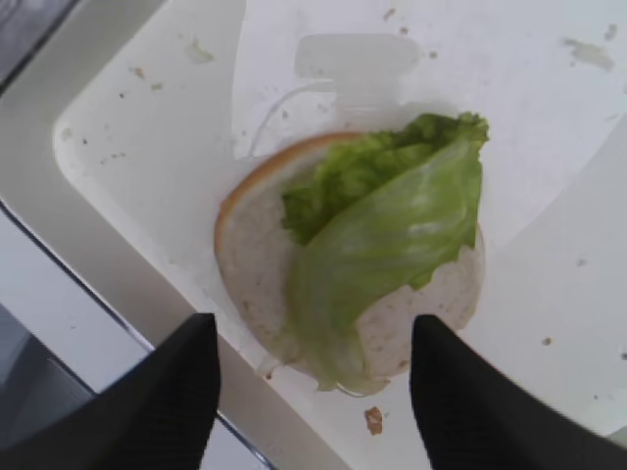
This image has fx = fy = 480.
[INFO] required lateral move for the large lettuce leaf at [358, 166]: right
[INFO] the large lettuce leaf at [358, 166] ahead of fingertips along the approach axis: 4.4 cm
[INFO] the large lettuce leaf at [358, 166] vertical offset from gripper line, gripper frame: up 3.6 cm
